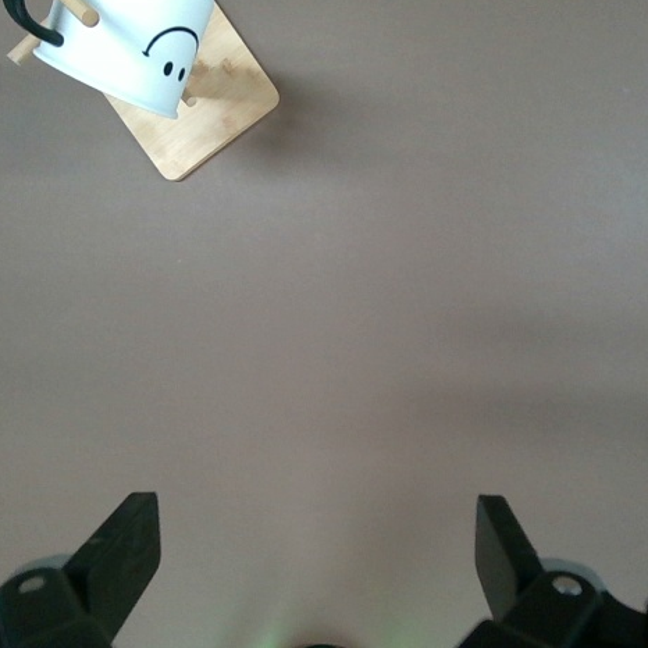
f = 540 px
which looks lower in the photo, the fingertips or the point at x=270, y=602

the point at x=270, y=602

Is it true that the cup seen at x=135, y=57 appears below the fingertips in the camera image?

no

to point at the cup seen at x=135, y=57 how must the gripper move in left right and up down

4.6 inches left, 7.9 inches up

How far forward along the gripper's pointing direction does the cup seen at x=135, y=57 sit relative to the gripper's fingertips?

6.5 inches

